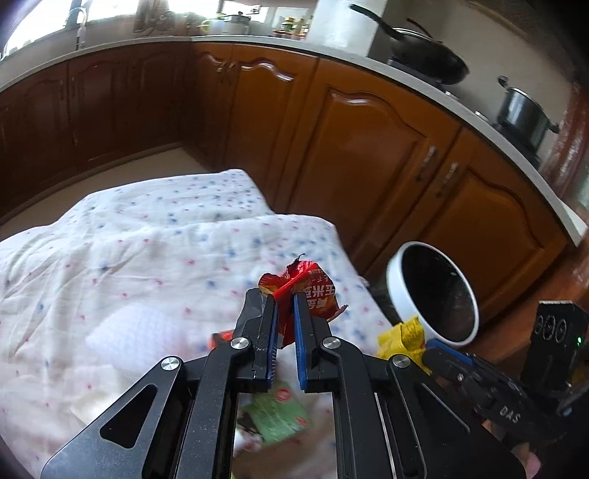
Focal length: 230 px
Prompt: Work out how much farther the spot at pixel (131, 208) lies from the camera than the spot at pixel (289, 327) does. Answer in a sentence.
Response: Behind the spot at pixel (289, 327), at a greater camera distance, sits the spot at pixel (131, 208), by 22.6 centimetres.

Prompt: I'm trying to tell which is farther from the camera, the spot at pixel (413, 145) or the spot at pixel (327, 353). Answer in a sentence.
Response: Of the spot at pixel (413, 145) and the spot at pixel (327, 353), the more remote from the camera is the spot at pixel (413, 145).

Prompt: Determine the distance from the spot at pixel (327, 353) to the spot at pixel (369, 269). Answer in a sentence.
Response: A string stretched from the spot at pixel (327, 353) to the spot at pixel (369, 269) would measure 72.9 centimetres.

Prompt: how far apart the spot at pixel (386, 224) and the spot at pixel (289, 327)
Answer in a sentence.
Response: From the spot at pixel (386, 224) to the spot at pixel (289, 327) it is 60.1 centimetres.

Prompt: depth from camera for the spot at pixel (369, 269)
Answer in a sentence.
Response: The distance from the camera to the spot at pixel (369, 269) is 74.2 centimetres.

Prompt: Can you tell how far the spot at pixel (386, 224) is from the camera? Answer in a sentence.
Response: The spot at pixel (386, 224) has a depth from the camera of 63.0 centimetres.

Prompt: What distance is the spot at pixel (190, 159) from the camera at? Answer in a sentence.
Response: The camera sees the spot at pixel (190, 159) at a depth of 127.2 centimetres.

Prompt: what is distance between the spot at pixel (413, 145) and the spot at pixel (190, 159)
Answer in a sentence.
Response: The segment joining the spot at pixel (413, 145) and the spot at pixel (190, 159) has a length of 124.2 centimetres.

